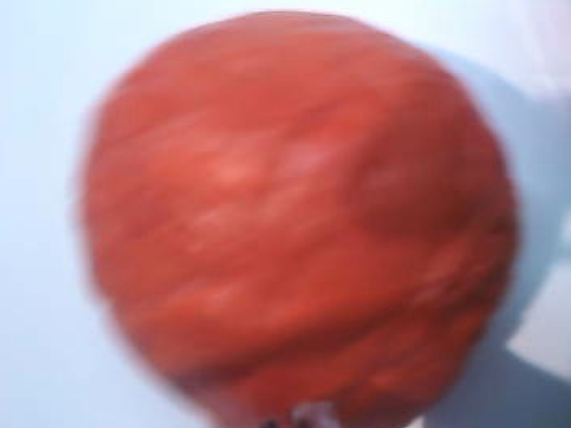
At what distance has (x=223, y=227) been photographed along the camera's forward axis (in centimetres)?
10.3

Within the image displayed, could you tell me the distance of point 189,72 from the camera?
114mm

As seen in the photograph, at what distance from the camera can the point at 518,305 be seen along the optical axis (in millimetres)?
153

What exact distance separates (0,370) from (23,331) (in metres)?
0.011

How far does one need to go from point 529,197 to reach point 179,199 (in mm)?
82

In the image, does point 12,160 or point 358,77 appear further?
point 12,160

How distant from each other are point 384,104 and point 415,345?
0.035 meters

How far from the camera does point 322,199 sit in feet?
0.320

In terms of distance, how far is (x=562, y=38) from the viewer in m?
0.154

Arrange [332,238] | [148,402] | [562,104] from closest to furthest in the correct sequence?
[332,238] → [562,104] → [148,402]

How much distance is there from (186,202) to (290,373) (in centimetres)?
2.8

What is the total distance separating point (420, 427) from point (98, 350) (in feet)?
0.261

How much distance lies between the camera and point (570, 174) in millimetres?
151

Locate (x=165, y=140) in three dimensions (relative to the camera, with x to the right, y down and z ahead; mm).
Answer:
(-17, -11, 109)

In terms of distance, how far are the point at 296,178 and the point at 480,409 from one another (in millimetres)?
82

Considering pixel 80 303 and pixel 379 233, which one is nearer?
pixel 379 233

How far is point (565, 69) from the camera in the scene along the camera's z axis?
6.02 inches

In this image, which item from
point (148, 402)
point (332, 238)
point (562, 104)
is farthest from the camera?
point (148, 402)

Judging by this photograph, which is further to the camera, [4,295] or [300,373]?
[4,295]

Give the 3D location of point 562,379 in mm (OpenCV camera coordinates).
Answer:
(56, 34, 149)

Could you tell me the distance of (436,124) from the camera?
103 mm

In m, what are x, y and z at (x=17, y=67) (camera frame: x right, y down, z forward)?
(-0.071, -0.039, 0.203)

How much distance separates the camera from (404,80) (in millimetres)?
104
